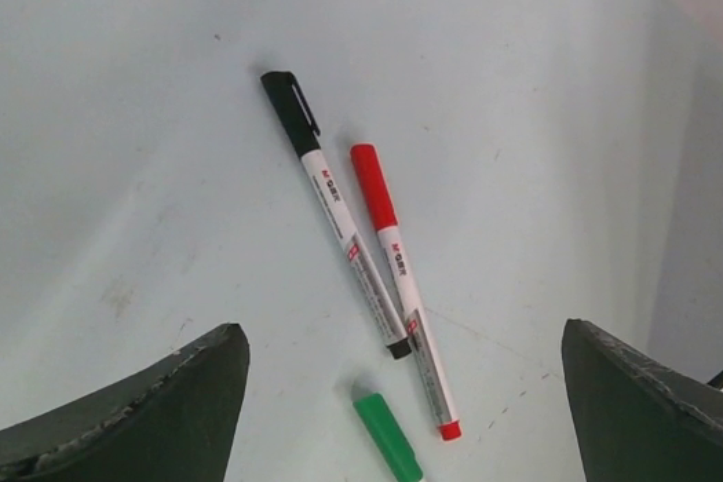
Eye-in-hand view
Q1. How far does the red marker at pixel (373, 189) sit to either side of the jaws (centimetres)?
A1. left: 1.5 cm

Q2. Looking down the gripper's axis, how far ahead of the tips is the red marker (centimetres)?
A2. 12.3 cm

